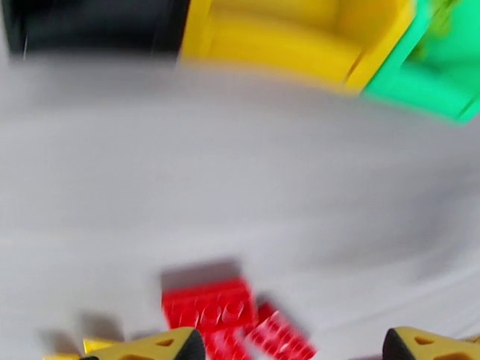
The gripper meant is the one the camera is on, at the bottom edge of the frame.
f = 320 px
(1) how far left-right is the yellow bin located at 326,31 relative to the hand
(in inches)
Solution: Right: 1.2 inches
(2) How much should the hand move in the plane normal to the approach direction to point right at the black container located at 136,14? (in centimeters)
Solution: Left: 7.8 centimeters, up: 11.1 centimeters
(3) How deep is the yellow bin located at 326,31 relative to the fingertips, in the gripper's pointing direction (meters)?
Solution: Roughly 0.185 meters
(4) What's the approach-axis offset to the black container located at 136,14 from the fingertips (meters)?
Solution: Roughly 0.098 meters
